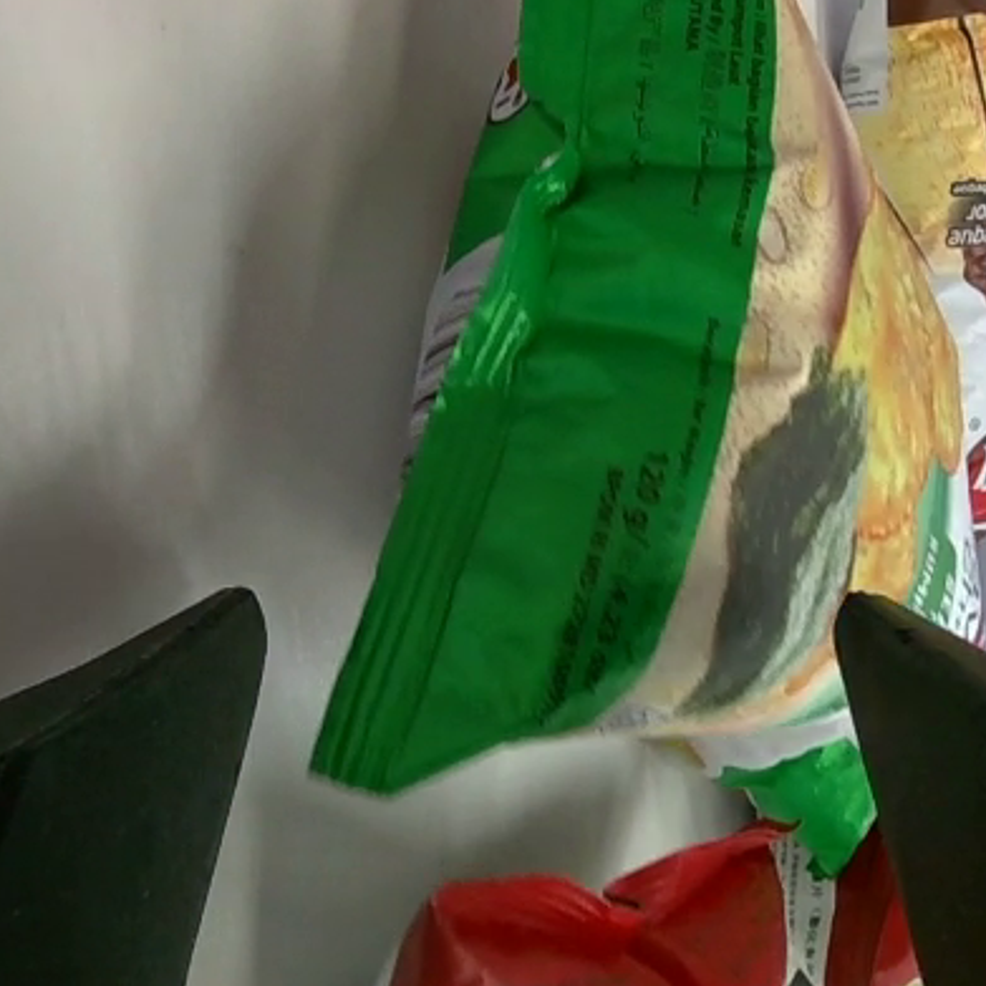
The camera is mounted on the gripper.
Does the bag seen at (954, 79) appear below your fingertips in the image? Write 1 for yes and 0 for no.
0
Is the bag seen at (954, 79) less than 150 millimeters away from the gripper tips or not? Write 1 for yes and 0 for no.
0
